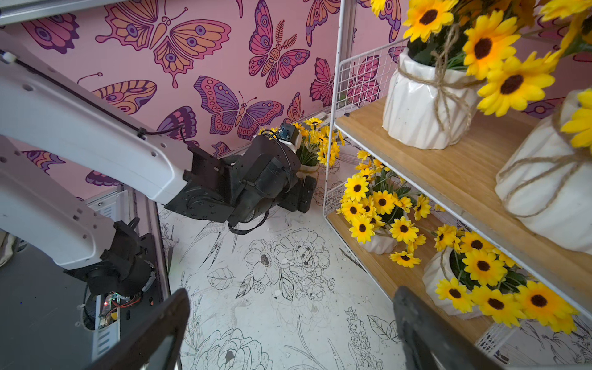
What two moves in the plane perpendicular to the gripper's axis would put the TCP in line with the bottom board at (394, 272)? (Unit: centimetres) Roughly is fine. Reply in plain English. The alignment correction needed for the bottom board at (394, 272) in the tool frame is 19 cm to the right and 22 cm down.
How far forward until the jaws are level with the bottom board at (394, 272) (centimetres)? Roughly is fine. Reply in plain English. The axial distance from the jaws to the bottom board at (394, 272) is 21 cm.
